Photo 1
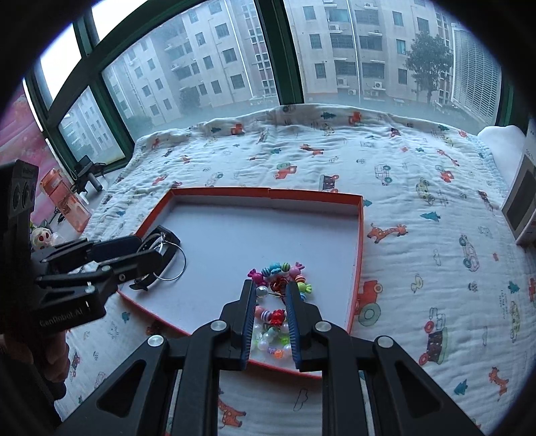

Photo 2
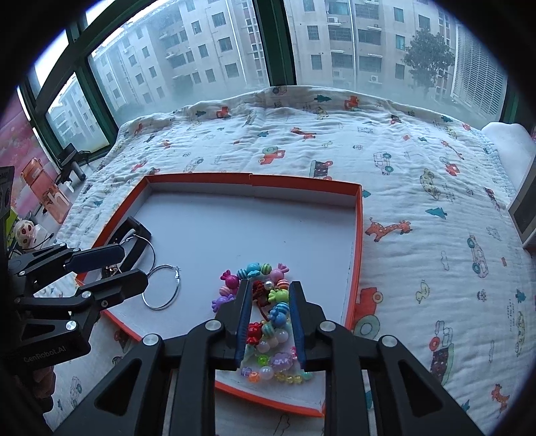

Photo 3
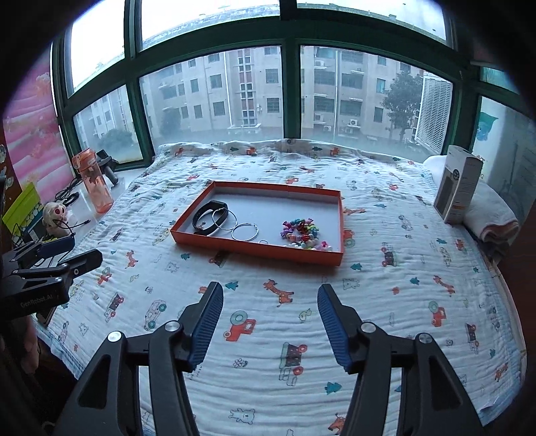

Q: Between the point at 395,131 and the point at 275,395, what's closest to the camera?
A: The point at 275,395.
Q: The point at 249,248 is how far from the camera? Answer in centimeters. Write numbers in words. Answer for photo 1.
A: Twenty-four centimetres.
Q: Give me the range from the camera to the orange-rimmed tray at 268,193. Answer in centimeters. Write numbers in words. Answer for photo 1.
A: Twenty-six centimetres.
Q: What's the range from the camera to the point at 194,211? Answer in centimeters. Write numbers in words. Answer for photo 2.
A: Twenty-four centimetres.
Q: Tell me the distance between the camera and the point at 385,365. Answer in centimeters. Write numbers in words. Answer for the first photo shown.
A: Five centimetres.
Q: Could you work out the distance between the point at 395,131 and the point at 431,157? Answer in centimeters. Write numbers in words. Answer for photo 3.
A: Sixteen centimetres.
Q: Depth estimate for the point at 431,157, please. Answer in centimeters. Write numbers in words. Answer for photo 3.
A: Fifty-one centimetres.
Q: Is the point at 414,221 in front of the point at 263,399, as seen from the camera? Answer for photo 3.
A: No.
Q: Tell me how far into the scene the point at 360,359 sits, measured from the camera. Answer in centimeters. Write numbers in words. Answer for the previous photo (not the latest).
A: Six centimetres.
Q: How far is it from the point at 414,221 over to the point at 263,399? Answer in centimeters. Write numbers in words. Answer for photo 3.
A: Forty-four centimetres.
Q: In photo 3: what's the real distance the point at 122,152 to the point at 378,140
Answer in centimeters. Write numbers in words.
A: One hundred twelve centimetres.
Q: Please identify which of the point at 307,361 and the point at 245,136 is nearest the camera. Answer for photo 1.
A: The point at 307,361.
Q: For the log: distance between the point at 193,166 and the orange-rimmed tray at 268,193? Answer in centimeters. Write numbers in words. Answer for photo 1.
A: Twenty-three centimetres.
